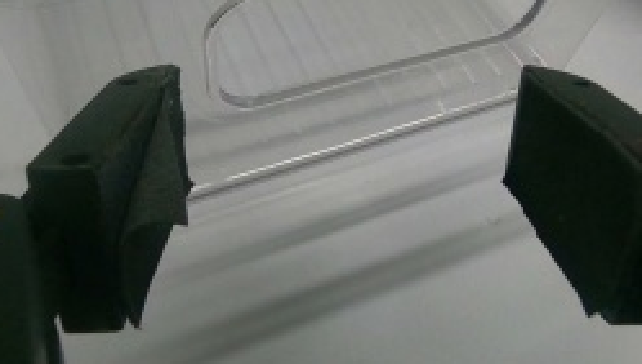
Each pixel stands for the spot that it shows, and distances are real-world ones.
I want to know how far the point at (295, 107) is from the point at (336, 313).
65 mm.
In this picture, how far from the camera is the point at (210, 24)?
99 mm.
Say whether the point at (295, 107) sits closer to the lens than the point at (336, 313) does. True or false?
False.
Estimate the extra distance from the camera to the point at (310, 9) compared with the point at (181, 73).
96 mm.
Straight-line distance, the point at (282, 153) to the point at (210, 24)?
70 mm.
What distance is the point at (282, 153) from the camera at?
166 mm.
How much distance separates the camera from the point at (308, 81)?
180 mm.
